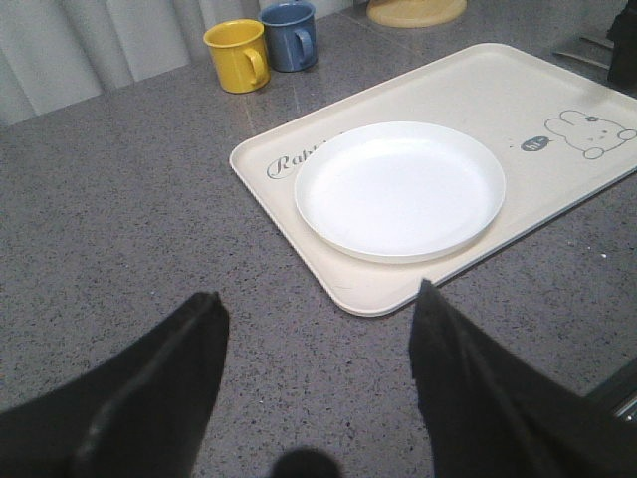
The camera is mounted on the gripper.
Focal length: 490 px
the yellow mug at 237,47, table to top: 2.6 inches
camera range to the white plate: 17.5 inches
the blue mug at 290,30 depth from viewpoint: 23.9 inches
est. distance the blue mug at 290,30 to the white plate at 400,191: 11.3 inches
